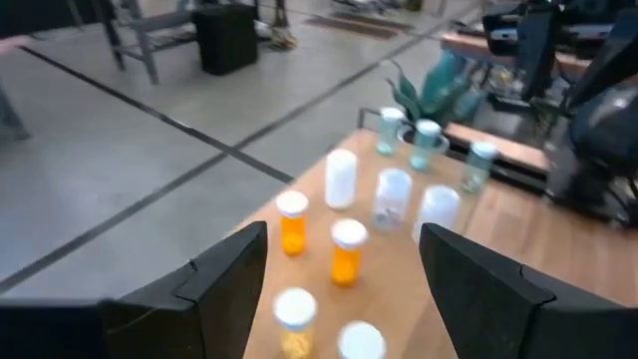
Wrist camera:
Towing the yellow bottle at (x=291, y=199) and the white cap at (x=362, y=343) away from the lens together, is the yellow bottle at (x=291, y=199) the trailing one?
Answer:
no
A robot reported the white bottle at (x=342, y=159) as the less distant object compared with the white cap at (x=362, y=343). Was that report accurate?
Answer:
no
